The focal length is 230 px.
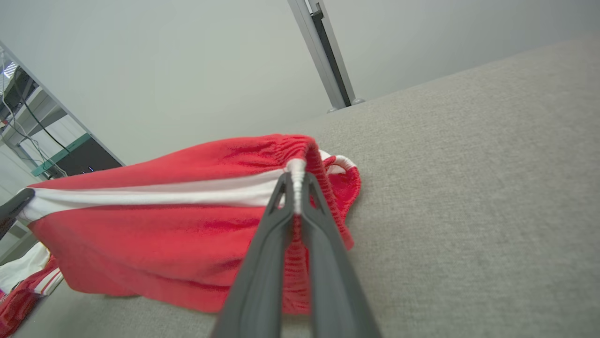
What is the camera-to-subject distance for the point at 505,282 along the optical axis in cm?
11.3

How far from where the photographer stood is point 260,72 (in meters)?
0.664

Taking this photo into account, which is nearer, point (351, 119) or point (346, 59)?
point (351, 119)

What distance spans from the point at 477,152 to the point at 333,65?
0.517 metres

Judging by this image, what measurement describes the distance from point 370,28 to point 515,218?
1.835ft

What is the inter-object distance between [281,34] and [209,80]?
0.881ft

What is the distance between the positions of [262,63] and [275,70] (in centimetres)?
4.0

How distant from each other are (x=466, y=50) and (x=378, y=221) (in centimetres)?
58.7

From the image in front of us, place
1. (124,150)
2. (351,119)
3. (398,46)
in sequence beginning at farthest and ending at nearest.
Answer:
(124,150)
(398,46)
(351,119)

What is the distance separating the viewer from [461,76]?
29.4 centimetres

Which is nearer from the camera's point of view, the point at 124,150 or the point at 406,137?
the point at 406,137

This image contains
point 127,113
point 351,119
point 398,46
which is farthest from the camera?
point 127,113

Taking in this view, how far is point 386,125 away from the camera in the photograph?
0.883 ft

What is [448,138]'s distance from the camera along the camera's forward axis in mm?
207

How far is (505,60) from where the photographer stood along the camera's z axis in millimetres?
285

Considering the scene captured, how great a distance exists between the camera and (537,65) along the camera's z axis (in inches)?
9.42

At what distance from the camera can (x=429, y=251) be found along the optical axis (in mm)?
141

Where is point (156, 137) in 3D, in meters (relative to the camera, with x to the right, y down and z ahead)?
(-0.564, -0.115, 0.900)

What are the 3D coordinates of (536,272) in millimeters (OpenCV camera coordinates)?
(121, 54, 110)

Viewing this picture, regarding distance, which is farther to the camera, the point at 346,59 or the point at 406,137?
the point at 346,59

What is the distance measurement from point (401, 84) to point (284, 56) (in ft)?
1.064

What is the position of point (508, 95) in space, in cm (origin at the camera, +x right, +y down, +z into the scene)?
(20.6, -7.0, 21.8)

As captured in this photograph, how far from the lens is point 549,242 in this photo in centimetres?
11.6
